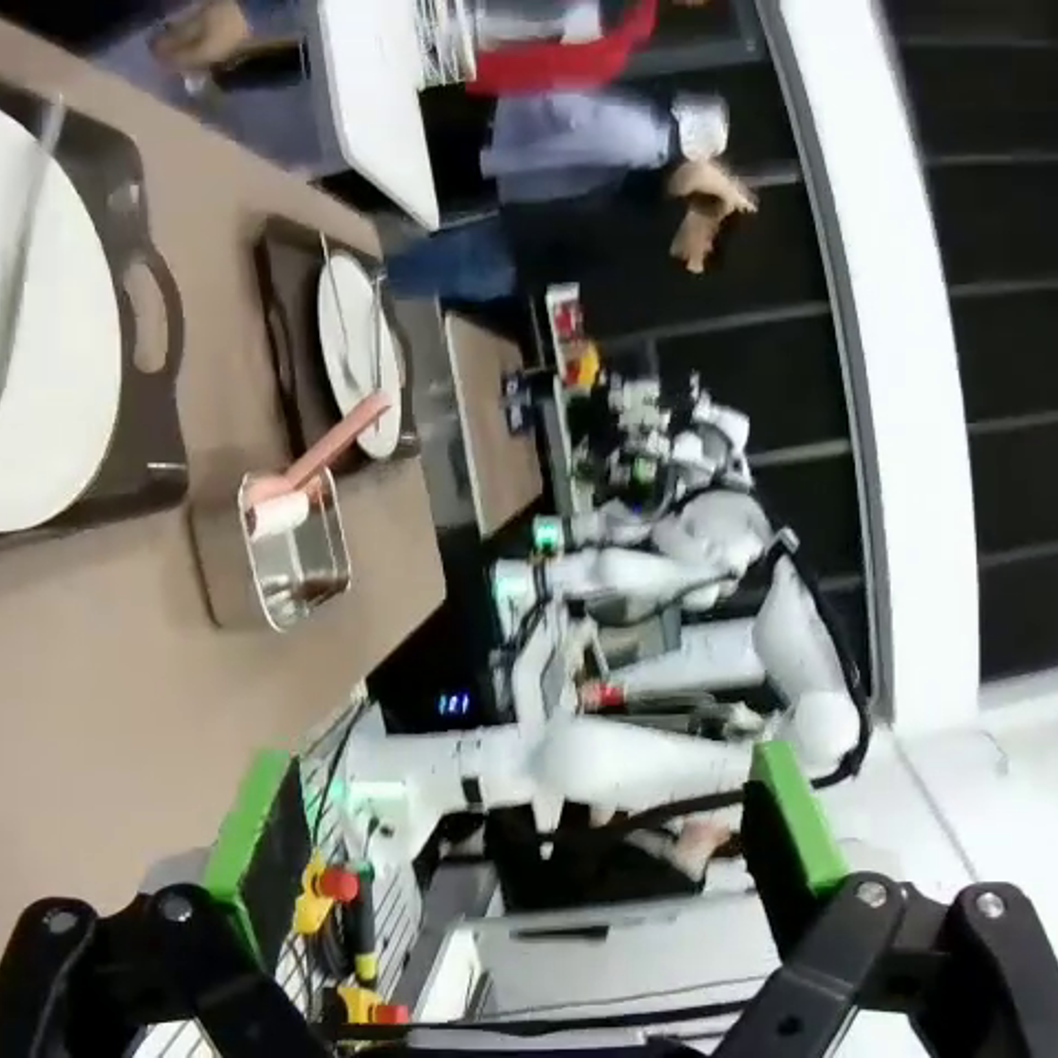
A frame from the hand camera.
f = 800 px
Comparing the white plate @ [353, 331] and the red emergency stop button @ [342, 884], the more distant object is the white plate.
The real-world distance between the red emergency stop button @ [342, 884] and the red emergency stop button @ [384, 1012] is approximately 215 mm.
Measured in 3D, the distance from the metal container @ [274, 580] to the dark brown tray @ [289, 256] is 372 mm.
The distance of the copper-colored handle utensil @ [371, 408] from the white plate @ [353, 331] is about 420 mm.
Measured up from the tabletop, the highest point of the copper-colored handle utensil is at 152 mm.
